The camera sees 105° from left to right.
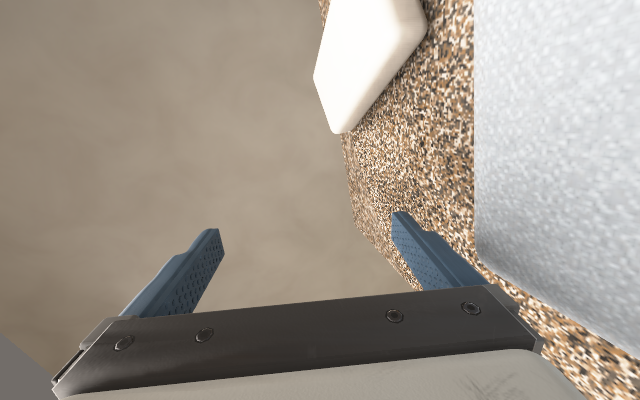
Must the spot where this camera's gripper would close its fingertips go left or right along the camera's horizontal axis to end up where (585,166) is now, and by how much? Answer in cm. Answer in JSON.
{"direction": "right", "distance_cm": 9.1}

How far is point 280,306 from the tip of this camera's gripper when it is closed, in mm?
90

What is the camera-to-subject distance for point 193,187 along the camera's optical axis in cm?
133.1

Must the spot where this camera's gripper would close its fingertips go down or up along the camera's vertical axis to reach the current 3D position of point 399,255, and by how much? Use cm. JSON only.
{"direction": "down", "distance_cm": 5.2}

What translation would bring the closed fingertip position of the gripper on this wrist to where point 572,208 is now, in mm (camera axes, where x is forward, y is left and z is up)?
(-78, -94, 19)

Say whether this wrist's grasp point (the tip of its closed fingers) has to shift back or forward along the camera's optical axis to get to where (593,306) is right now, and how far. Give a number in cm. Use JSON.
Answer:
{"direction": "back", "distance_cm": 7.5}

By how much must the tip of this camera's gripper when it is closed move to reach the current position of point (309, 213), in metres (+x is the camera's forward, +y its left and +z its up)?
(1.450, 0.060, -0.066)

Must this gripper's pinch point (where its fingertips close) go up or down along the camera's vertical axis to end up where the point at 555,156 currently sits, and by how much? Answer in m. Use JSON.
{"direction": "up", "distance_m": 0.037}

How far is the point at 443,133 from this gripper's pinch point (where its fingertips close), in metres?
0.128

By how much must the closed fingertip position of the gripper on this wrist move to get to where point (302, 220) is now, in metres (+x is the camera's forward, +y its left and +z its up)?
(1.453, 0.106, -0.112)

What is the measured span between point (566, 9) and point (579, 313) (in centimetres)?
10.3

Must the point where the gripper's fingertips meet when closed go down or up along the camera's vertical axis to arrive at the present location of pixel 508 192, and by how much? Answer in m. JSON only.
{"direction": "up", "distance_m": 0.025}

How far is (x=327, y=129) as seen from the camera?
1.438m

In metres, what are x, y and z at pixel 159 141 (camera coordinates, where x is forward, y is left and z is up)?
(1.203, 0.778, 0.284)

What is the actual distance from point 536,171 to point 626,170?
2.3cm

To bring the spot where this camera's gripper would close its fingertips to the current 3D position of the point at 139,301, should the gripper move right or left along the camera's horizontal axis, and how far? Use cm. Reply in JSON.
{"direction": "left", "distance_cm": 6.3}

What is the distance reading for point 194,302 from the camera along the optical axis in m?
0.119

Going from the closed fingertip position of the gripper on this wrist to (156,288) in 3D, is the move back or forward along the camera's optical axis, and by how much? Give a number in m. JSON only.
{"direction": "back", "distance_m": 0.058}

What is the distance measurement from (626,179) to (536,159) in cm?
2.3

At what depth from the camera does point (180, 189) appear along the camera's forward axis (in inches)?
51.76
